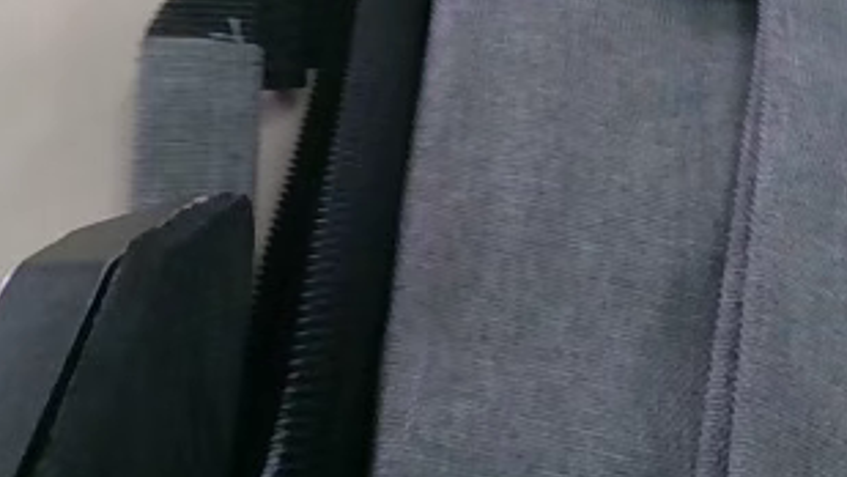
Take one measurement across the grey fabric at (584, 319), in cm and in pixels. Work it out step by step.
Physical size: about 3.5 cm
Edge pixels: (394, 293), (709, 337)
Size in pixels = sqrt((709 - 394)^2 + (337 - 293)^2) = 318 px
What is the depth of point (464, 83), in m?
0.127
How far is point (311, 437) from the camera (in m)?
0.100
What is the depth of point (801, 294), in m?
0.121
